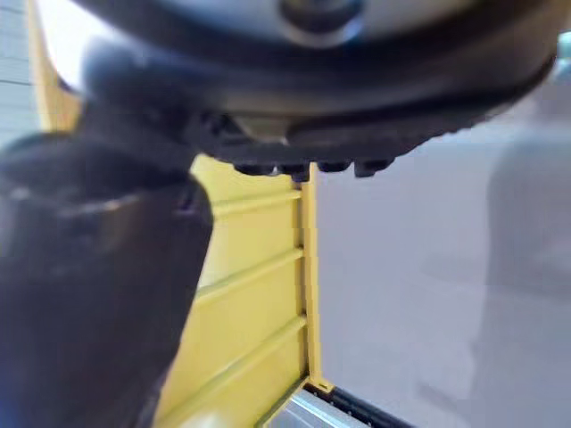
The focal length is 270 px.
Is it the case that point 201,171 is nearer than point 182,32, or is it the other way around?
point 182,32

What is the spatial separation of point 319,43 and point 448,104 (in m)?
0.027

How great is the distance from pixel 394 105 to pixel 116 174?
0.167 ft

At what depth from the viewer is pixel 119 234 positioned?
0.047m

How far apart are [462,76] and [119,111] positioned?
61mm

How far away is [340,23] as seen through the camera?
0.040 metres

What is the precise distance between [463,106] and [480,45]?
10mm

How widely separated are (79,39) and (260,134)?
3.2 cm

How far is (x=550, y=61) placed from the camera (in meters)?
0.049

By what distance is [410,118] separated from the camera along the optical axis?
5.2 centimetres

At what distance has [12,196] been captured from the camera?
36 mm

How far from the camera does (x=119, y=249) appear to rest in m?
0.048

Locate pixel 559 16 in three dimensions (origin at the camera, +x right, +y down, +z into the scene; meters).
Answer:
(0.052, -0.040, 0.049)

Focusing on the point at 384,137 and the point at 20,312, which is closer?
the point at 20,312

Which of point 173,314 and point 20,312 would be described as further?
point 173,314

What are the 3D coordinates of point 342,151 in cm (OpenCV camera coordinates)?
(1.3, -1.8, 6.9)

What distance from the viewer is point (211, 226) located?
6.8cm

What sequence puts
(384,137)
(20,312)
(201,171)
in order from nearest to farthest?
(20,312)
(384,137)
(201,171)

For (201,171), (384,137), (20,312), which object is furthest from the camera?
(201,171)

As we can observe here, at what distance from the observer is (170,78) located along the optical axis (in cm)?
4.3

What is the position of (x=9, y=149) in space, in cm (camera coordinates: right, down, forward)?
(-4.0, -1.0, 3.7)

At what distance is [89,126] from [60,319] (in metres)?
0.032

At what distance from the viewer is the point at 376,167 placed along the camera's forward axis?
0.342 feet
